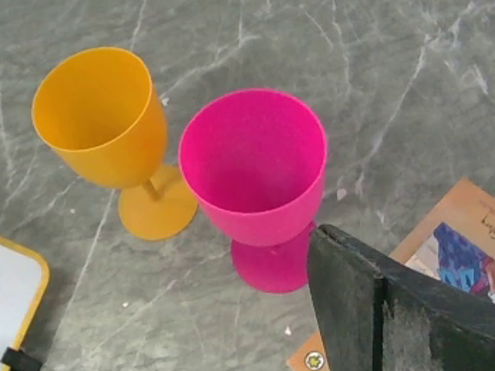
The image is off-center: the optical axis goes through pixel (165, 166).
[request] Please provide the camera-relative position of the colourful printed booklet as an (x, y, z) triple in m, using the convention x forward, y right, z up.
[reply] (0.410, 0.227, -0.056)
